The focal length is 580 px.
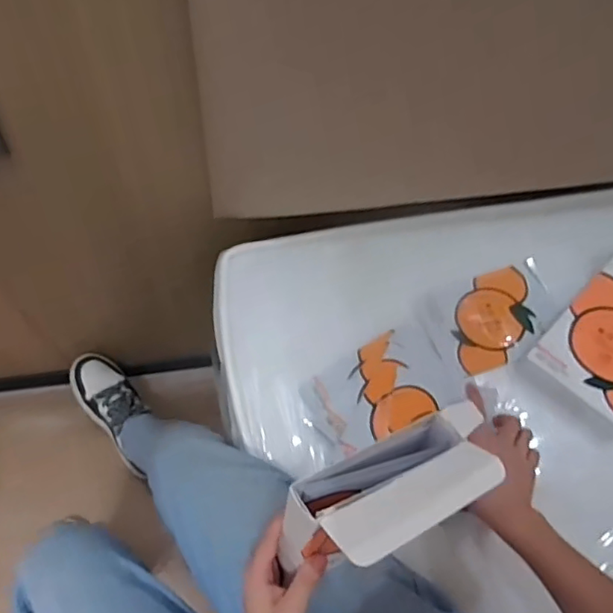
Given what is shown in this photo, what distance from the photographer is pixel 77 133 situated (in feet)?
2.300

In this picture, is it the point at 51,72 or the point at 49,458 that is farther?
the point at 49,458

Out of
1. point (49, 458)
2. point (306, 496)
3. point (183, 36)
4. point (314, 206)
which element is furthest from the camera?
point (49, 458)

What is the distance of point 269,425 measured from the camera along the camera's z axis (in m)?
0.723

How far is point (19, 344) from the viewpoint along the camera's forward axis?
1.098 metres

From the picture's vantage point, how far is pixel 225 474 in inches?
26.14

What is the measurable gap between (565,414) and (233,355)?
431 millimetres

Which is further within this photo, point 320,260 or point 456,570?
point 320,260

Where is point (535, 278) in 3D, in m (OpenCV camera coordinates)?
(0.306, -0.031, 0.830)

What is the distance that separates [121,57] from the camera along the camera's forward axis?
24.43 inches

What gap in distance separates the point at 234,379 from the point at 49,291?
46.8 centimetres

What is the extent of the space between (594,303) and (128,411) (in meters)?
0.774

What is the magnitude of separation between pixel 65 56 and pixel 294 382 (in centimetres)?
43.9

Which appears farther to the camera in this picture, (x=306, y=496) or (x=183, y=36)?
(x=183, y=36)

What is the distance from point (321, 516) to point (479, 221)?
0.600 m

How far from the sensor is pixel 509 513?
22.96 inches

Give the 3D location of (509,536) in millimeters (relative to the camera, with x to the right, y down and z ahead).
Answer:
(201, 231, 574)

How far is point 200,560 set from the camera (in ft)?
2.020

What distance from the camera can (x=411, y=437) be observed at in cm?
47.7

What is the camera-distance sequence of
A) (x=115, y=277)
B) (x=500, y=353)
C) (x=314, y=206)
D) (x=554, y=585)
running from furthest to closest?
(x=115, y=277)
(x=314, y=206)
(x=500, y=353)
(x=554, y=585)

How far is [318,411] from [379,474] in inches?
10.41

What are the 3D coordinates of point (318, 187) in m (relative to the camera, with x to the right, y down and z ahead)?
(0.015, -0.163, 0.862)

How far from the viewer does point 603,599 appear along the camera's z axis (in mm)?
510
